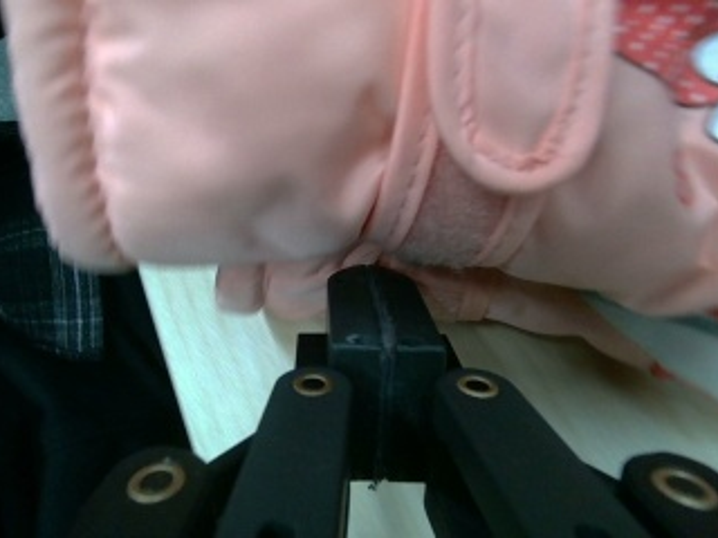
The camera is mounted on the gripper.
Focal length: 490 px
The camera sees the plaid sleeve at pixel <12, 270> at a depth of 22.0 cm.
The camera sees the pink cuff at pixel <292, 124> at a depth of 7.9 cm.
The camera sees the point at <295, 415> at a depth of 6.3 cm.
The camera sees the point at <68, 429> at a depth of 20.0 cm.
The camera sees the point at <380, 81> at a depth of 7.9 cm.
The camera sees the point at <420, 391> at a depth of 7.6 cm.
